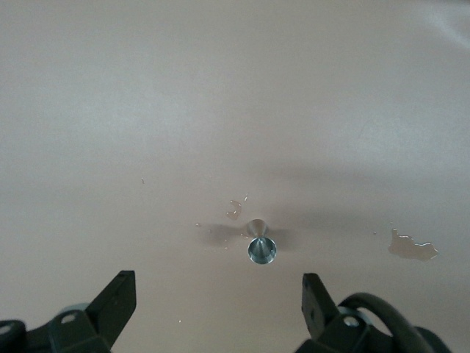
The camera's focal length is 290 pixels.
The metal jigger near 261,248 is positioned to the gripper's right.
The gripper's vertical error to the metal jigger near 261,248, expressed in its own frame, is 3.3 in down.
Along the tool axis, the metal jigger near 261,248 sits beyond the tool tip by 12.4 in.
